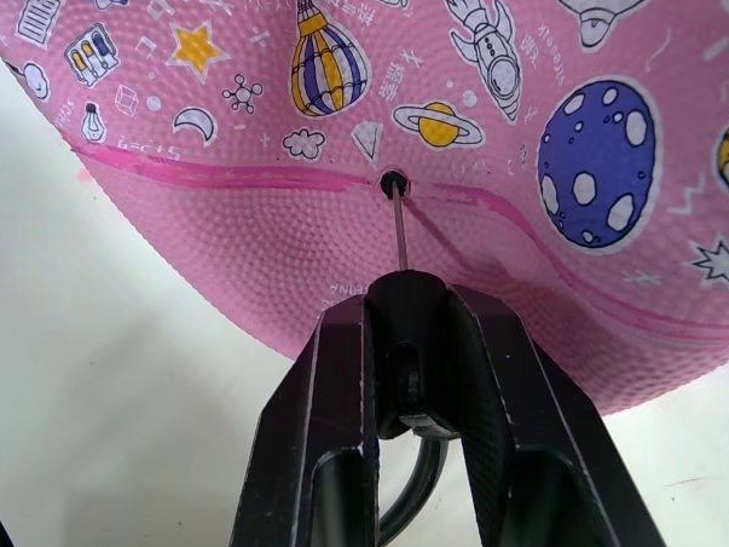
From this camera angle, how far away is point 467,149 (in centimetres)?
11.5

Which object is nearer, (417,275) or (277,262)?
(417,275)

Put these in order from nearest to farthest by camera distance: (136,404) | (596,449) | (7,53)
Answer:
1. (596,449)
2. (7,53)
3. (136,404)

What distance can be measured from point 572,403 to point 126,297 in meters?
0.186

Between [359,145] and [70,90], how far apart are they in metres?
0.066

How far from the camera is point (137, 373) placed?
195 mm

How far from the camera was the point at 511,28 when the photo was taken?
8.5 centimetres

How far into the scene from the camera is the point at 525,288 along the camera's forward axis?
0.102 metres

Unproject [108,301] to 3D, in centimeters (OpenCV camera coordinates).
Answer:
(-10.9, 1.2, 20.0)

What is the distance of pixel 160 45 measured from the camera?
0.093 meters

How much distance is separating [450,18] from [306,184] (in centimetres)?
5.0

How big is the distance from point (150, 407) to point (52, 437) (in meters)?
0.050

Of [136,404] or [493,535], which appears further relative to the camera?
[136,404]

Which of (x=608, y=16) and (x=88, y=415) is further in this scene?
(x=88, y=415)

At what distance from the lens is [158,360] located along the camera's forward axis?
0.634 ft

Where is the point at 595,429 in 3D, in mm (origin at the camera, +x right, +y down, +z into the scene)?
(30, 20, 62)

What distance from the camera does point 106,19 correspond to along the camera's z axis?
90 millimetres

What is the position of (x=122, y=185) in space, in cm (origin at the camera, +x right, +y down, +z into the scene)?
(-5.3, -1.9, 10.2)

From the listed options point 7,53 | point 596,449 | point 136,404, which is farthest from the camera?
point 136,404

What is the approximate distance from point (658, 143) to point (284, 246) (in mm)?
83

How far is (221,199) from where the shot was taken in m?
0.110

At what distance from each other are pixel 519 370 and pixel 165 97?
86mm

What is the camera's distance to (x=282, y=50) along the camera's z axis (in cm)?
10.7
